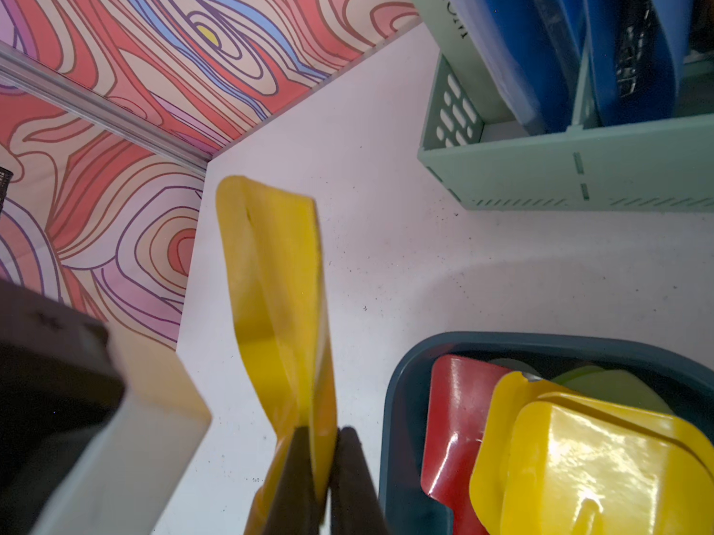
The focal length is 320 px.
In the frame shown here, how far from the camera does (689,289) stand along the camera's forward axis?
193 mm

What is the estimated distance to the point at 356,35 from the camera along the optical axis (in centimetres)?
41.7

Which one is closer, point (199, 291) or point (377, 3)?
point (377, 3)

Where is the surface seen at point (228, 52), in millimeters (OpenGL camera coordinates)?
(-189, 293, -450)

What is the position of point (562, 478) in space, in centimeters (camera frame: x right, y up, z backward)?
(9.7, -9.3, -16.2)

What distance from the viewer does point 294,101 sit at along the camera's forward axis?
516 mm

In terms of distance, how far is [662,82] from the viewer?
0.203 metres

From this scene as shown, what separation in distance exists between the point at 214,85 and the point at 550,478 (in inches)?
23.76

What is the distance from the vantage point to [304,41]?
429 mm

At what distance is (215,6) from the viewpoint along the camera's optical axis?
1.284 ft

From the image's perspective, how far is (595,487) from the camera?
0.156m

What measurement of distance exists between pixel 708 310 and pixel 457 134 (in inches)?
6.82

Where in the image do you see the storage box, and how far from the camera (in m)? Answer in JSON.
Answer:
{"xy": [405, 423], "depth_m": 0.221}

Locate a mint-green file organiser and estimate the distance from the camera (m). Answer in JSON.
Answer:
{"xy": [632, 161], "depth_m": 0.167}

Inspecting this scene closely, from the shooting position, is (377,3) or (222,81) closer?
(377,3)

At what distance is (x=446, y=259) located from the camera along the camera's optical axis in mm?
284

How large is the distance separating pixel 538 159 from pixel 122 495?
0.712 ft

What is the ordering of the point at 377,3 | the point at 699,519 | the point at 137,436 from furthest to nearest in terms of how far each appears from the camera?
the point at 377,3 → the point at 699,519 → the point at 137,436

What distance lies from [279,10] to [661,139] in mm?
419
